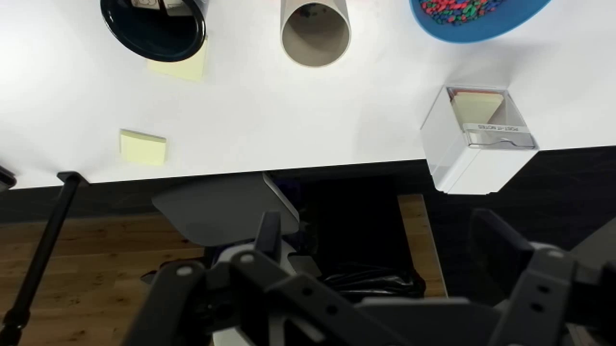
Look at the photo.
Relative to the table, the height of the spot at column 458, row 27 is 50 mm.
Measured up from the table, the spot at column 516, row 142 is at 124 mm.
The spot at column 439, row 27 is 56 mm above the table.
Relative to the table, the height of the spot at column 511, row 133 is 108 mm.
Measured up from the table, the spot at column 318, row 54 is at 82 mm.
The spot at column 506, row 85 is 0 mm above the table.
